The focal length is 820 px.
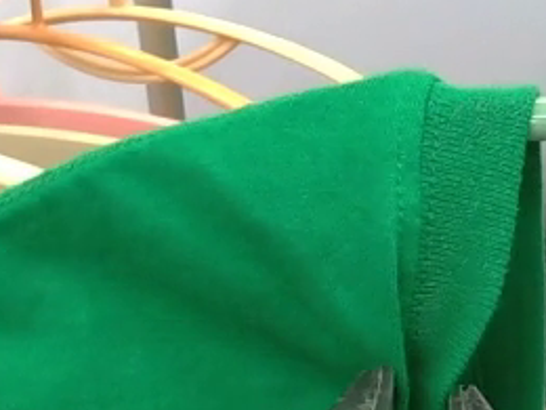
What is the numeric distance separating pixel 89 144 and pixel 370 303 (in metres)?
0.217

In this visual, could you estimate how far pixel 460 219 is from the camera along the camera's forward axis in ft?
0.468

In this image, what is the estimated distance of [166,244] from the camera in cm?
16.3

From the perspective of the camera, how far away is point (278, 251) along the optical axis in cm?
15.3

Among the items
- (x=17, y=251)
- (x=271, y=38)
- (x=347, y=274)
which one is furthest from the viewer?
(x=271, y=38)

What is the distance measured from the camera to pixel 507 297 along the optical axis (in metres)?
0.153

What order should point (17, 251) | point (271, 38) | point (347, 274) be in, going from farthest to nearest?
point (271, 38) > point (17, 251) > point (347, 274)

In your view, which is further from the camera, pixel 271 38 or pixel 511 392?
pixel 271 38

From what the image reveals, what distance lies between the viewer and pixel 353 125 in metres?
0.152

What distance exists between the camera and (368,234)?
0.146 m

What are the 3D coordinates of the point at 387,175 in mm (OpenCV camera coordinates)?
(20, -5, 147)

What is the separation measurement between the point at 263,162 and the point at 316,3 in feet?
1.811

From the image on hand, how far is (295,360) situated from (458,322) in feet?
0.112

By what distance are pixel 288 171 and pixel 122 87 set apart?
50.3cm

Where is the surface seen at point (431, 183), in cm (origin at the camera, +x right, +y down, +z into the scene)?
(2.8, -0.4, 14.5)

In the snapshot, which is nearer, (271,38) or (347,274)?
(347,274)

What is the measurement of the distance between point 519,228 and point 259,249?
49mm

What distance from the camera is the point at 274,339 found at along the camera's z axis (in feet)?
0.519

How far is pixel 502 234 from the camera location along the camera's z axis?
5.50 inches

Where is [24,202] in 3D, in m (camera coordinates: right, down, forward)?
(-0.048, 0.000, 0.172)

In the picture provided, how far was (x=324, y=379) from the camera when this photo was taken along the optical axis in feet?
0.508
